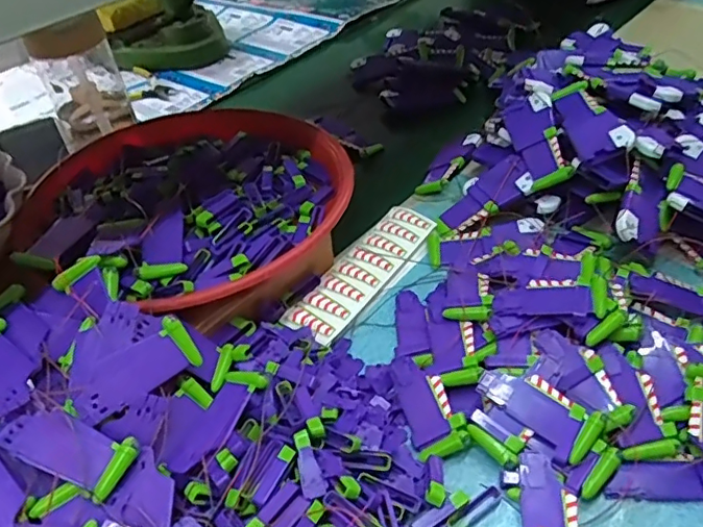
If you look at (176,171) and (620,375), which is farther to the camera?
(176,171)

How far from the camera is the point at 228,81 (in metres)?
0.963

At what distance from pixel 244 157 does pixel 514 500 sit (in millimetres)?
422

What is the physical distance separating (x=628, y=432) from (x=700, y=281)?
8.27 inches

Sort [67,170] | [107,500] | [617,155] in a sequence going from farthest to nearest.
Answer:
1. [67,170]
2. [617,155]
3. [107,500]

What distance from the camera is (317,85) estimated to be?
97.5 centimetres

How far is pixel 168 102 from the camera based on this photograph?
3.033 ft

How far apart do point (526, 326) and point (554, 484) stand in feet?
0.430

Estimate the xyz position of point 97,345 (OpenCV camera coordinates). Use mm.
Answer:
(-180, 58, 420)

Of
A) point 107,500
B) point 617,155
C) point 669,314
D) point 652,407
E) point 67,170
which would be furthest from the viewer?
point 67,170

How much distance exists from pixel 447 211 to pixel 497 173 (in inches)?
2.65

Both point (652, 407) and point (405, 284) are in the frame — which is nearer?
point (652, 407)

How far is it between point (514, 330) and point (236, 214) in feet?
0.887

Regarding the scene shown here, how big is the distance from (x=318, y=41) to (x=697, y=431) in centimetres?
86.6

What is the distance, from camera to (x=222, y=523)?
38.9 centimetres

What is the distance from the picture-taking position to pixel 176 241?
0.513 m

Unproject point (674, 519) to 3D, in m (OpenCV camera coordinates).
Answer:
(0.224, 0.178, 0.401)

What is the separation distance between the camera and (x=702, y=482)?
1.336ft

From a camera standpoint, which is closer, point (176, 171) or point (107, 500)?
point (107, 500)

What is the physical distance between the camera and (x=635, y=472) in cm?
41.9

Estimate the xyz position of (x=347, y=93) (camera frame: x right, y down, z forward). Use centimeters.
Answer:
(-0.6, -27.2, 94.4)

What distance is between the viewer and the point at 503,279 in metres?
0.529

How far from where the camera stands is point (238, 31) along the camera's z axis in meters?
1.108
